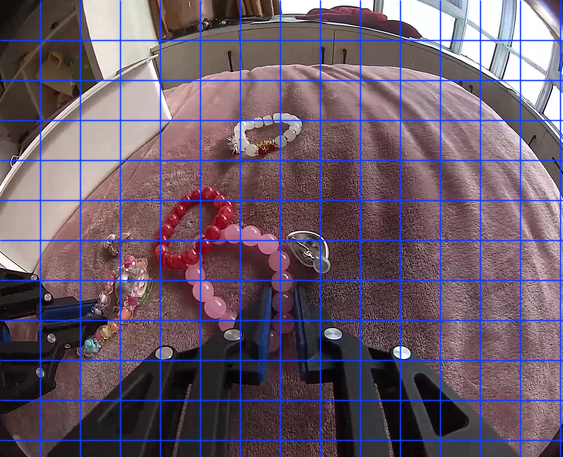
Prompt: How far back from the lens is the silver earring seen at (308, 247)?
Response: 11.8 cm

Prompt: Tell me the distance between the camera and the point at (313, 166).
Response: 15.9 cm

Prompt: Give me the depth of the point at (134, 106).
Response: 18.4 cm

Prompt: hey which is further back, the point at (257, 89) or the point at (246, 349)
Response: the point at (257, 89)

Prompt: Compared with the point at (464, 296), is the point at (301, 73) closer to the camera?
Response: no

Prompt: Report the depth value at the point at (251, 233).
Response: 13.1 cm

